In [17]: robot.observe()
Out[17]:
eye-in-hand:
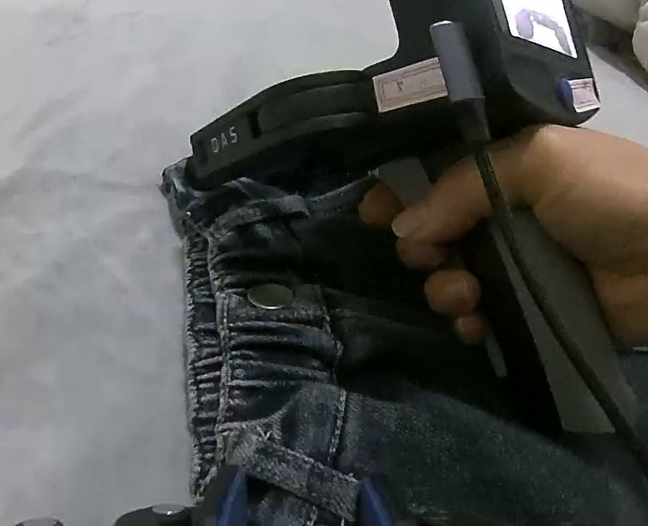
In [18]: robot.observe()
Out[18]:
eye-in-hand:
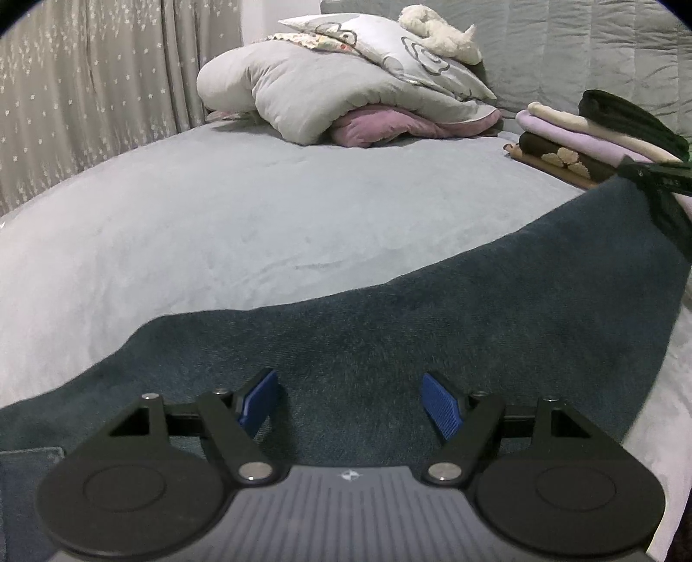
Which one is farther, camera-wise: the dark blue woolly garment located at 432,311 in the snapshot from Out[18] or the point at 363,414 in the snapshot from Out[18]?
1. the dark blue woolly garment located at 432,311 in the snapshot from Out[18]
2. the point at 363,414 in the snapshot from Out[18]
1
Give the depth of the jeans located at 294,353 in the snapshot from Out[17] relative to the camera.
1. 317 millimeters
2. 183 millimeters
2
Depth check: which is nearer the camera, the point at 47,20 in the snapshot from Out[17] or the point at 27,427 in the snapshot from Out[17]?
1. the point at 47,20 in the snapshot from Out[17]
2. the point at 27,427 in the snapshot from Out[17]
2
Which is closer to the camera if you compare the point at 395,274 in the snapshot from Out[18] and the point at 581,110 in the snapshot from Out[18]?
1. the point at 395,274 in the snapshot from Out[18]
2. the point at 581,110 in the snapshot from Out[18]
1
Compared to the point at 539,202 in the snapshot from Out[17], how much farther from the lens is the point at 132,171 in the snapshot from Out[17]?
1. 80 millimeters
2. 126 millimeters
2
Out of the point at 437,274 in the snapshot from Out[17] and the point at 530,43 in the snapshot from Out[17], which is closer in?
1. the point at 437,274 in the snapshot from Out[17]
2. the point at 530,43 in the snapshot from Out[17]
2
